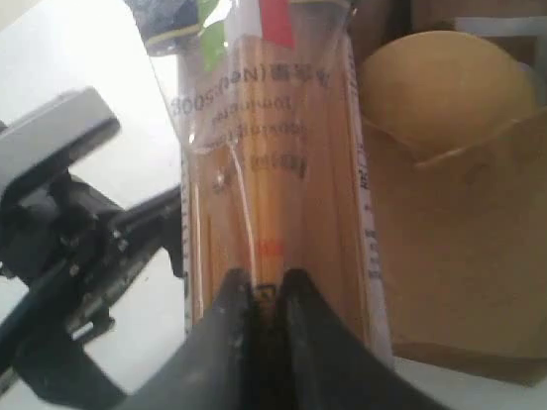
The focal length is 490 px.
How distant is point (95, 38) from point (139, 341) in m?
0.56

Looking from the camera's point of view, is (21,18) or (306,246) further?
(21,18)

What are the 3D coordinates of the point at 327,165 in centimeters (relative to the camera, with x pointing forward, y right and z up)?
(12.4, 1.4, 1.0)

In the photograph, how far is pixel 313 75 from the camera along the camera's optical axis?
0.394 feet

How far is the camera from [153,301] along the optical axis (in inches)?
20.33

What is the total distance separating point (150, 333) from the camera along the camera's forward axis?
19.61 inches

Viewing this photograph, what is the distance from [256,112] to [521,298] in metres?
0.23

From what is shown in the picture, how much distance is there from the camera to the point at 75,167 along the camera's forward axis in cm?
66.8

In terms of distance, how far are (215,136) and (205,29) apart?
29 millimetres

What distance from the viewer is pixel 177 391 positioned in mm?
70

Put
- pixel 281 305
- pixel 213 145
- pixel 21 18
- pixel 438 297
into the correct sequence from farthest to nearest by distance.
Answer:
pixel 21 18 → pixel 438 297 → pixel 213 145 → pixel 281 305

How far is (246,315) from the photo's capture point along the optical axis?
0.304ft

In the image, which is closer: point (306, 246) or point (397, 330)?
point (306, 246)

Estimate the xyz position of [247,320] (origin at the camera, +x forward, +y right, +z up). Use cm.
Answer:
(9.2, -0.5, -2.1)

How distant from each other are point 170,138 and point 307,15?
53.1cm

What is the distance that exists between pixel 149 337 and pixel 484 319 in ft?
1.06

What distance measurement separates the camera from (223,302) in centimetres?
10.1

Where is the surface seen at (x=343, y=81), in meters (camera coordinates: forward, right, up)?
(0.130, 0.019, 0.033)

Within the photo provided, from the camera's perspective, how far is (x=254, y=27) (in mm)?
116

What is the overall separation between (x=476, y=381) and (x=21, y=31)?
98.1cm

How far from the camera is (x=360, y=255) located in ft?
0.42

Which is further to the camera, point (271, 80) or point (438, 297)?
point (438, 297)

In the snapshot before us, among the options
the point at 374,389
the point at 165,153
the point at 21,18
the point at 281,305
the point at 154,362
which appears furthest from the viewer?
the point at 21,18
